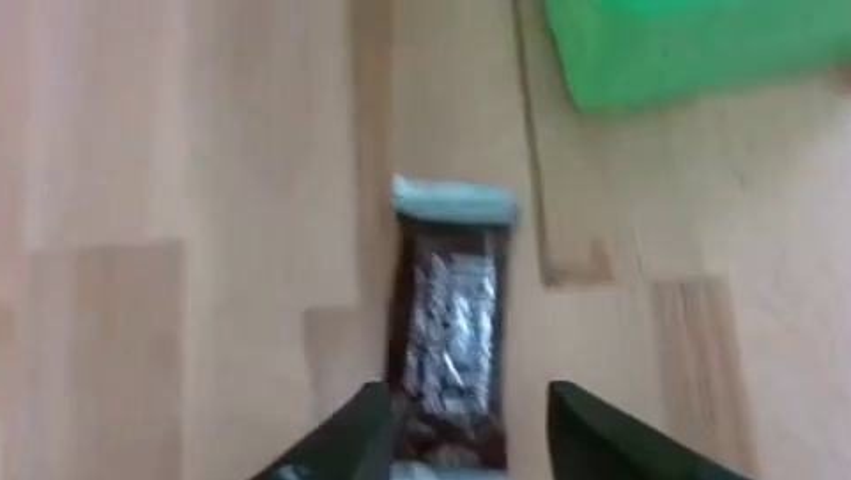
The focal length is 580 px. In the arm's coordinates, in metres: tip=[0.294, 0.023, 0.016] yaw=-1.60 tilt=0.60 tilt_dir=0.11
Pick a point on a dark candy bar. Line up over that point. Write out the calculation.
Dark candy bar: pixel (448, 371)
Where the gripper would land: (484, 419)
Error right in the picture ≈ -0.008 m
Error up in the picture ≈ 0.011 m
Picture right, in the arm's axes = (cos(yaw), sin(yaw)) = (cos(-1.60), sin(-1.60)) = (-0.029, -1.000)
Picture up, in the arm's axes = (-sin(yaw), cos(yaw)) = (1.000, -0.029)
Move = error right * picture right + error up * picture up = -0.008 * (-0.029, -1.000) + 0.011 * (1.000, -0.029) = (0.011, 0.008) m
Goal = tip + move = (0.294, 0.023) + (0.011, 0.008) = (0.305, 0.031) m
Length of the move = sqrt(0.011^2 + 0.008^2) = 0.014 m
Lined up already (within 0.02 m)? 0.014 < 0.02, so yes
